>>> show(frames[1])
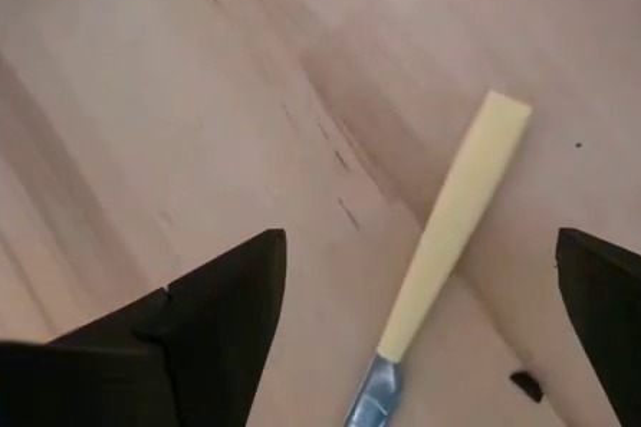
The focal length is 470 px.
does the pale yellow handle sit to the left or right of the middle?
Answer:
Right.
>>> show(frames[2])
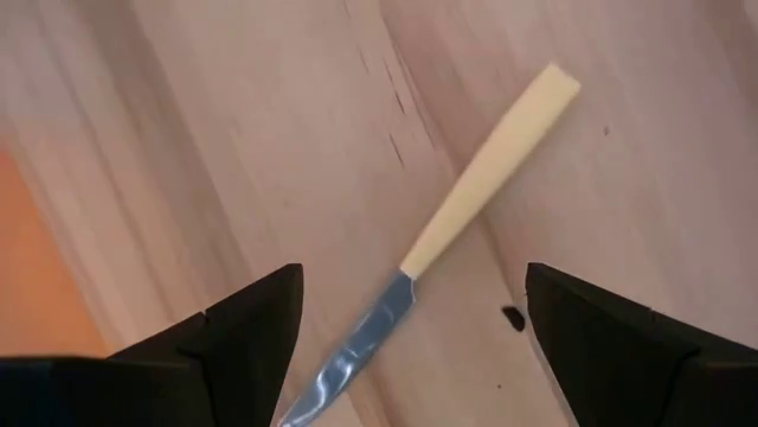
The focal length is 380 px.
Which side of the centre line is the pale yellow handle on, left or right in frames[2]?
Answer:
Right.
